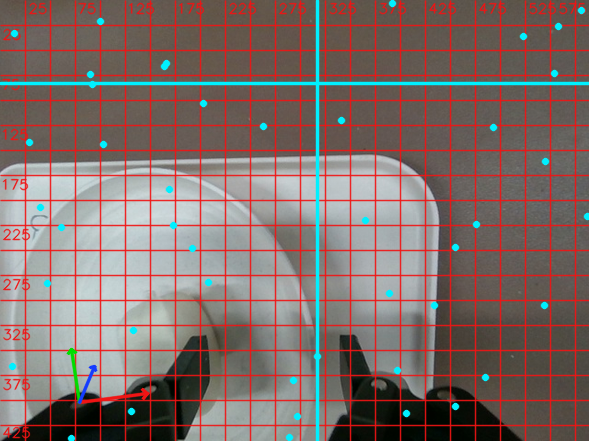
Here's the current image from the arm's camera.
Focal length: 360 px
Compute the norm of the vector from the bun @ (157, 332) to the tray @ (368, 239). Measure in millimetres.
118
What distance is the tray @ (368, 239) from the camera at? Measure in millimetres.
184
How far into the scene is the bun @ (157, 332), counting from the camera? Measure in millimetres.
182
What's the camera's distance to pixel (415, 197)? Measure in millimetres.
176
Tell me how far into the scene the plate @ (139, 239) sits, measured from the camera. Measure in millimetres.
222
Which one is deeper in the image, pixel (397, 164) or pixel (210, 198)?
pixel (210, 198)
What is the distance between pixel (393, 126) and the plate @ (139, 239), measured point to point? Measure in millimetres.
165
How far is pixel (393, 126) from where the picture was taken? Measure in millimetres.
185
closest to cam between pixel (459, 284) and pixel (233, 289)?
pixel (459, 284)
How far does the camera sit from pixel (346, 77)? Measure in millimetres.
192
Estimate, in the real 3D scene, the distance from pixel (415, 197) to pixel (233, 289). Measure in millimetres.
112
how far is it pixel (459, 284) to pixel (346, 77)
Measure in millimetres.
123
